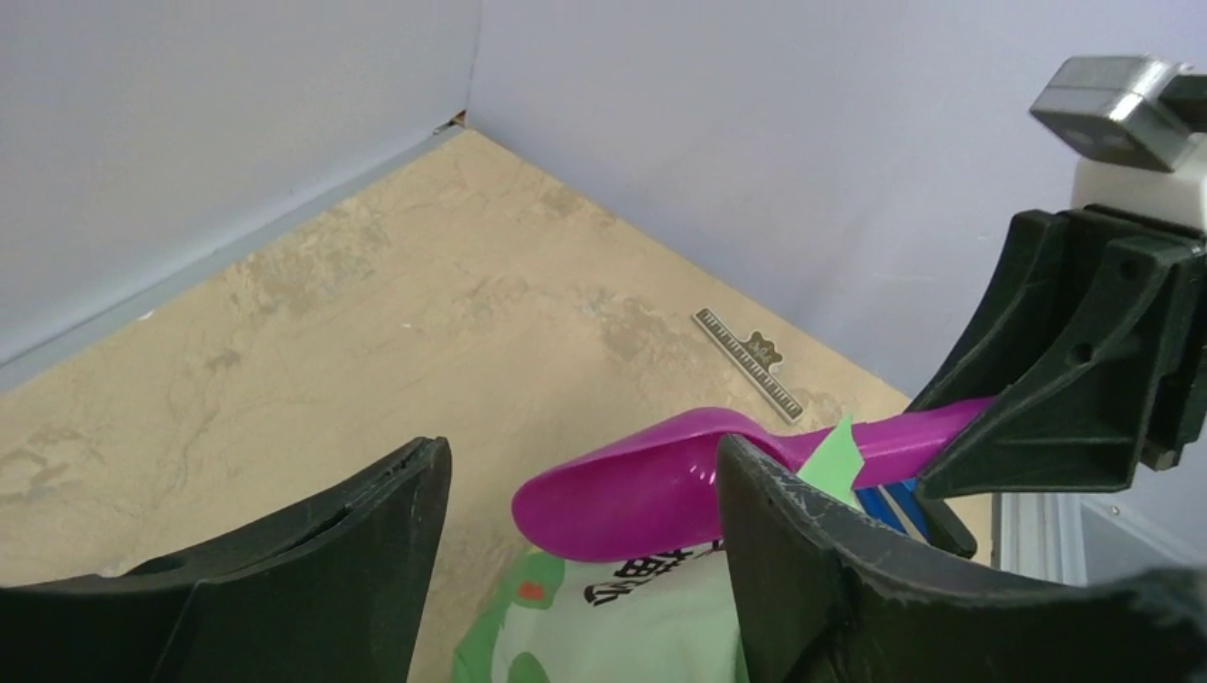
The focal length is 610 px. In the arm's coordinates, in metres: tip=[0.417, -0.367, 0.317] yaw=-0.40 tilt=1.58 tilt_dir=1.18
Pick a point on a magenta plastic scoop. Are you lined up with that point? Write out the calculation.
Magenta plastic scoop: pixel (622, 505)
Spot straight below the gripper: below the image
Offset right in the image ≈ 0.039 m
Offset up in the image ≈ 0.038 m
Image right, in the arm's axes = (cos(yaw), sin(yaw)) = (cos(-0.40), sin(-0.40)) = (0.921, -0.389)
Image up, in the arm's axes = (-sin(yaw), cos(yaw)) = (0.389, 0.921)
Move = offset right × image right + offset up × image up = 0.039 × (0.921, -0.389) + 0.038 × (0.389, 0.921) = (0.051, 0.020) m
New position = tip + move = (0.417, -0.367) + (0.051, 0.020) = (0.468, -0.347) m
Distance to move = √(0.051² + 0.020²) = 0.055 m
Lined up (within 0.02 m)? 0.055 ≥ 0.02, so no
